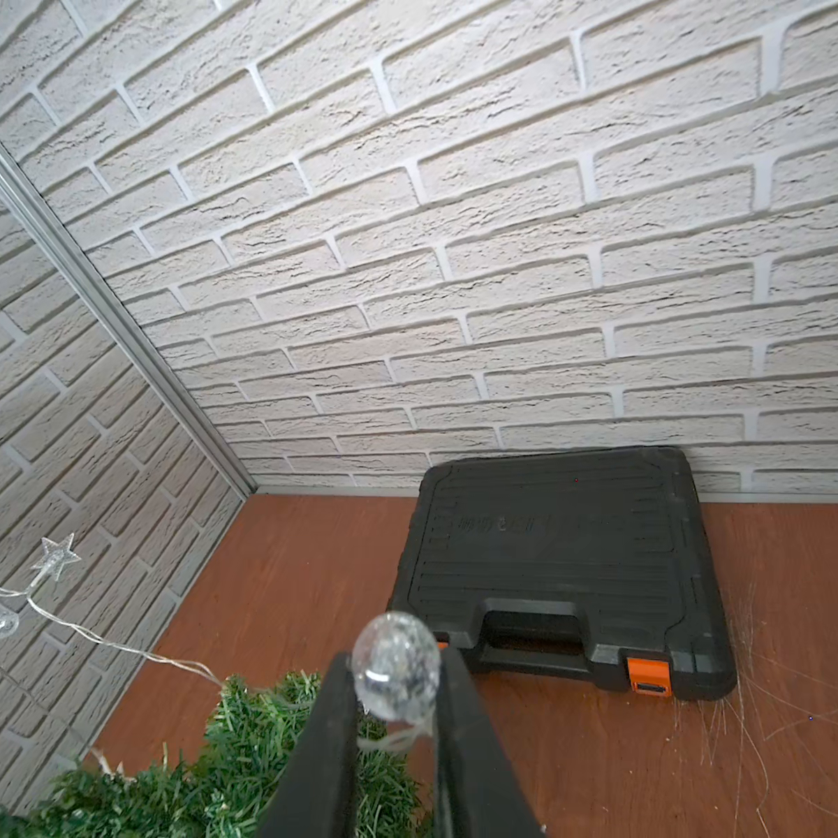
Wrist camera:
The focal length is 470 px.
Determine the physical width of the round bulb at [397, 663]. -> 1.8 cm
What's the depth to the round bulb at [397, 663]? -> Around 9.2 cm.
